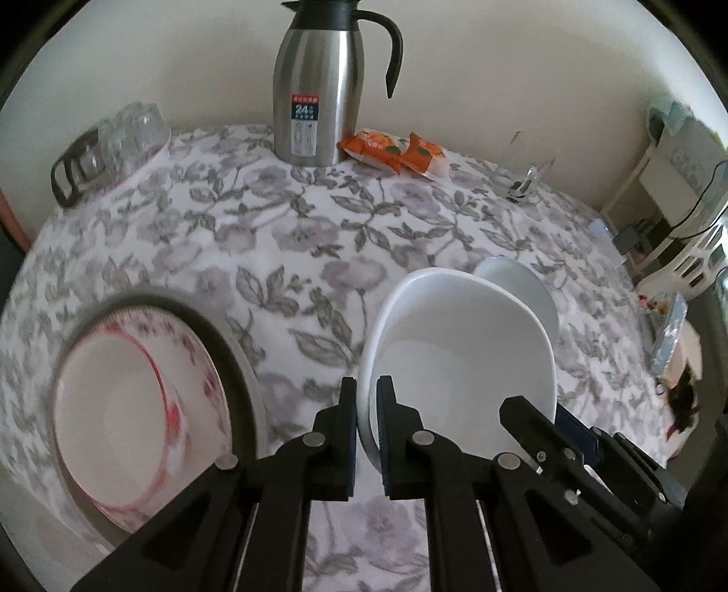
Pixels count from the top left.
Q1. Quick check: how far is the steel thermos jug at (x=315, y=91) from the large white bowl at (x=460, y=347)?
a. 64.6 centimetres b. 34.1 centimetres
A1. b

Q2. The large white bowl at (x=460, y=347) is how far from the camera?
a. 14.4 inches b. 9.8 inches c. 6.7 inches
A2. c

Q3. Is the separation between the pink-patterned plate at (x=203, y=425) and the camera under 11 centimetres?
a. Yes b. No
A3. b

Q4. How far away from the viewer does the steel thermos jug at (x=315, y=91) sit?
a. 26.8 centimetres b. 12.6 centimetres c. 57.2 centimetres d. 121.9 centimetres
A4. a

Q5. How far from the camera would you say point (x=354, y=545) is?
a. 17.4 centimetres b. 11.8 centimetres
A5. a

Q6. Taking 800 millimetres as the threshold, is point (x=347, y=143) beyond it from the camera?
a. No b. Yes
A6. a

